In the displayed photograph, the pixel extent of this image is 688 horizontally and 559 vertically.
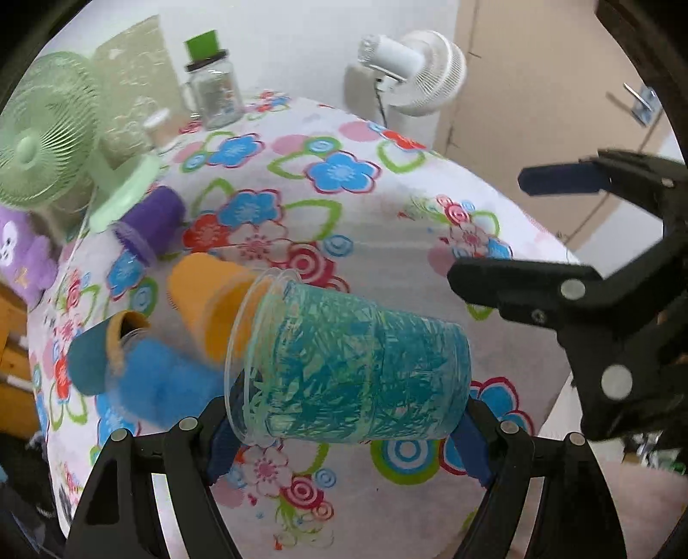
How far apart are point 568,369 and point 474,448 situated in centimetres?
20.6

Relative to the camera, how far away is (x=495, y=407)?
6.87 inches

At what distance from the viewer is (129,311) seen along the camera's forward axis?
6.85 inches

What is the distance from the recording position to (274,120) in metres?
0.344

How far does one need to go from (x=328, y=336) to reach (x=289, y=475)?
0.148m

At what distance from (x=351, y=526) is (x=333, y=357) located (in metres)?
0.165

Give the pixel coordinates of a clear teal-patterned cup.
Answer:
(348, 366)

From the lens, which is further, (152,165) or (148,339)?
(152,165)

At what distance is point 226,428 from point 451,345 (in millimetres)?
82

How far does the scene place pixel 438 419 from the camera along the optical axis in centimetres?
8.3

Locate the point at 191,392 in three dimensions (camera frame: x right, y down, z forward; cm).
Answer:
(-9.6, 5.8, 13.7)

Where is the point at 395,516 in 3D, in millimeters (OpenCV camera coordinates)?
(37, 161, 145)

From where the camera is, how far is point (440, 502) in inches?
5.78

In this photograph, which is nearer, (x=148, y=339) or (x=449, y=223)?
(x=148, y=339)

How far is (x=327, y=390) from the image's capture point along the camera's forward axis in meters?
0.076

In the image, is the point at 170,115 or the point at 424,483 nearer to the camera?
the point at 424,483

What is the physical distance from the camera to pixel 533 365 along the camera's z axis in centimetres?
18.5

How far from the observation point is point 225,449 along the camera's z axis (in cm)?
7.0
